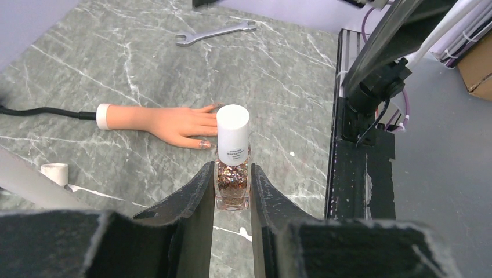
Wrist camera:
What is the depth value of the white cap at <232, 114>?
115 mm
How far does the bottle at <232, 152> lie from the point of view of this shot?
124 mm
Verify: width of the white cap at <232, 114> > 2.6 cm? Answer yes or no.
No
